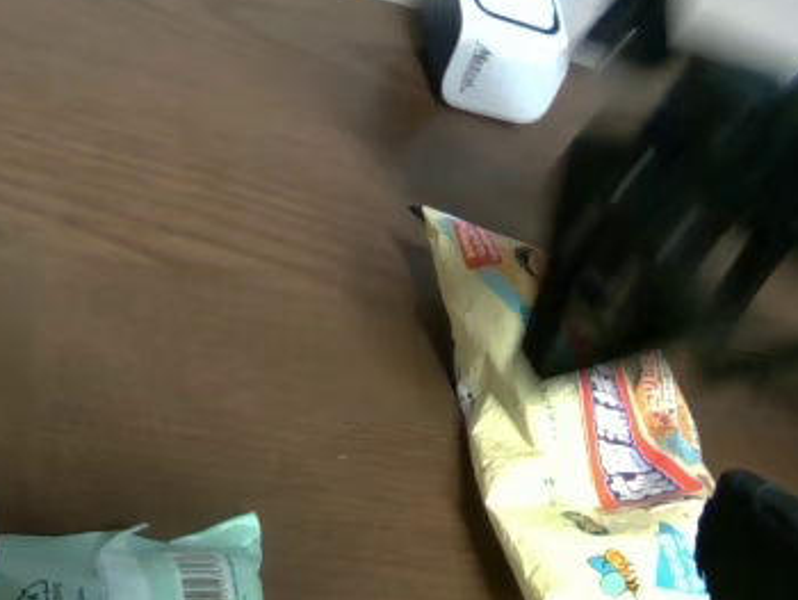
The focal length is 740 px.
If the gripper were to line up with the barcode at (204, 566), would it shift left or right? Tell me briefly.
Should be left.
how far left-right is the pale green packet at (106, 594) relative to the hand
Measure in centimeters. Round it. Tell me briefly.
Maybe 6 cm left.
Give the vertical distance between the gripper's pointing direction and the pale green packet at (106, 594) in the hand-mounted camera view. Measure in centimeters. Round it. Answer in a sentence.
Moving 9 cm down aligns it.
Quick one: depth of the pale green packet at (106, 594), in centimeters? Round it. Tell me briefly.
About 19 cm from the camera.
How far ahead of the fingertips, along the approach axis, is the barcode at (204, 566), in centimeters? Round it. Tell me briefly.
Roughly 8 cm.
vertical distance from gripper axis to the barcode at (204, 566) (gripper frame), in centimeters? Round it. Answer in a sentence.
Move 10 cm down.
